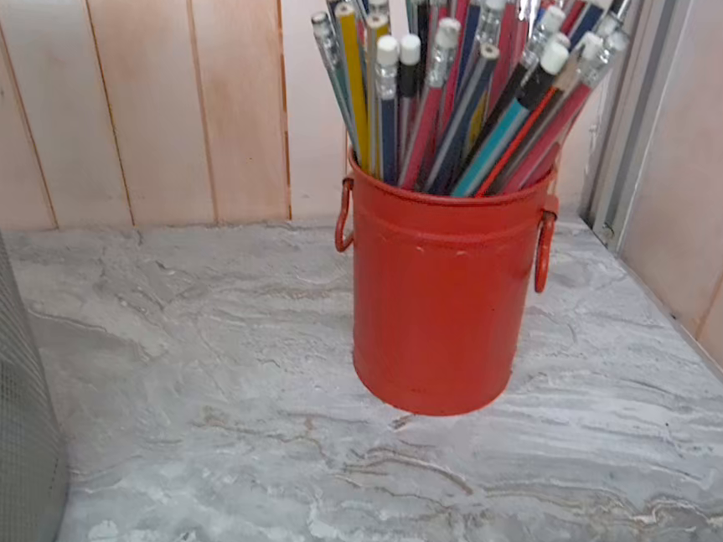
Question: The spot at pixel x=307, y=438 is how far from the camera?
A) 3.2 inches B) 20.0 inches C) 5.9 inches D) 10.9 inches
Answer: D

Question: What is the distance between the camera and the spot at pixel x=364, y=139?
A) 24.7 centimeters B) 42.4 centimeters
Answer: A

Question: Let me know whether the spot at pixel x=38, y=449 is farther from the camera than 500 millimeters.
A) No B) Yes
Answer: A

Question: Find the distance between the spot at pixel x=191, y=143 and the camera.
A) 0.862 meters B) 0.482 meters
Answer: B

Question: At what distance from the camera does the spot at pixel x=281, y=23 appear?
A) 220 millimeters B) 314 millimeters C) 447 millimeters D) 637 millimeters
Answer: C

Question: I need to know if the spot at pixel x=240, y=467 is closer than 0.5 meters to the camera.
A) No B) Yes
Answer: B

